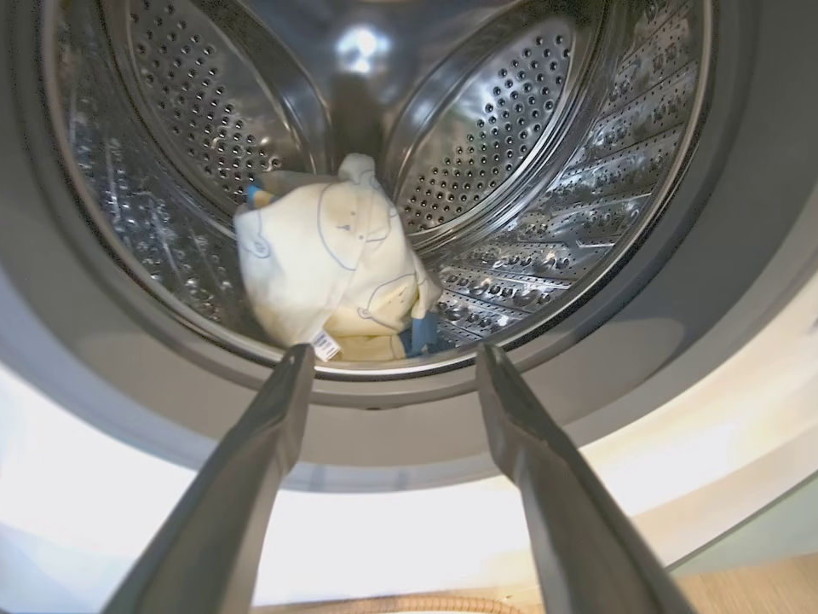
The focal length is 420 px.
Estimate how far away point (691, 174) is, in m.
0.196
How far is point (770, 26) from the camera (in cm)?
13.6
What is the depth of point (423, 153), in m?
0.459
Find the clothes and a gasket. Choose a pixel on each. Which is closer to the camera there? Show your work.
Clothes: at (331, 263), depth ≈ 30.0 cm
Gasket: at (749, 214), depth ≈ 16.4 cm
Compare the depths: 16.4 < 30.0
Answer: gasket
